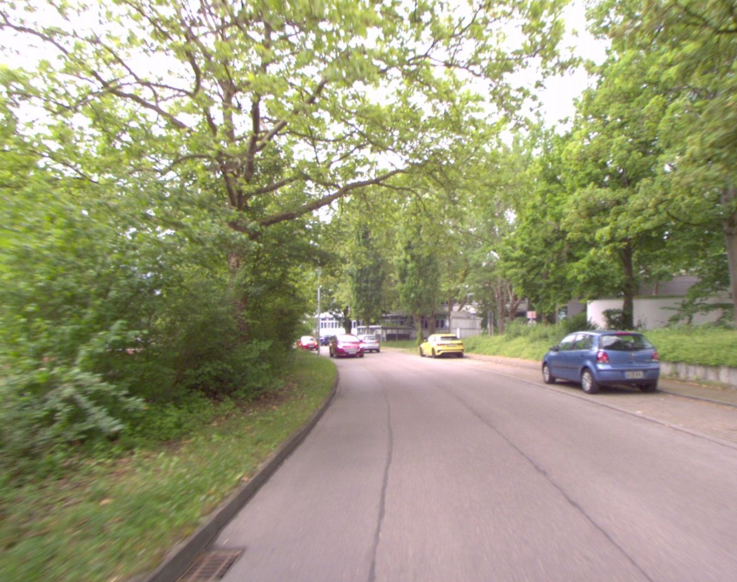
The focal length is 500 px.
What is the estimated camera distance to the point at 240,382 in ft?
35.8

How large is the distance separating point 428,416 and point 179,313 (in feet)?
16.8

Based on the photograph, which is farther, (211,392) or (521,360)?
(521,360)

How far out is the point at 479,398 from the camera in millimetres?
12353

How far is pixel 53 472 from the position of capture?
5.28 metres

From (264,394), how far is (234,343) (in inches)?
71.8

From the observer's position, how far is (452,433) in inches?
323

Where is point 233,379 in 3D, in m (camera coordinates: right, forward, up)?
(-2.78, 10.84, -1.90)

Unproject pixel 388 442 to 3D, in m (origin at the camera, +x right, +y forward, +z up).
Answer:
(0.34, 7.68, -2.38)

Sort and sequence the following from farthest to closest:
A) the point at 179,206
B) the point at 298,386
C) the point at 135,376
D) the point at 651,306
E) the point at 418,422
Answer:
the point at 651,306 > the point at 298,386 > the point at 418,422 > the point at 135,376 > the point at 179,206

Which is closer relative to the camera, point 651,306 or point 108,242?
point 108,242

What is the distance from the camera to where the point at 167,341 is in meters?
9.54

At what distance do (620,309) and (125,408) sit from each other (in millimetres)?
24960

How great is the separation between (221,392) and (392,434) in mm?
4391

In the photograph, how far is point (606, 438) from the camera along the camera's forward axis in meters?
7.23

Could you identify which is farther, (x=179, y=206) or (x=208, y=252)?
(x=208, y=252)

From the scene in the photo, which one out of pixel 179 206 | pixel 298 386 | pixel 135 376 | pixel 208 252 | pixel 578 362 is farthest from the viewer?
pixel 298 386

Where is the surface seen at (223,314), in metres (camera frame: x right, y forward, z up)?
(-3.01, 11.08, -0.53)

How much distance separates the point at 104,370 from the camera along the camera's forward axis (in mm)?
6757

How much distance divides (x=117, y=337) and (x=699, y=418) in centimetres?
941

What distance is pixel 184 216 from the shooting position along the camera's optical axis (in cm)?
596

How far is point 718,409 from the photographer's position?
28.5 ft

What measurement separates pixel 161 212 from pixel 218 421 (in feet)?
13.8
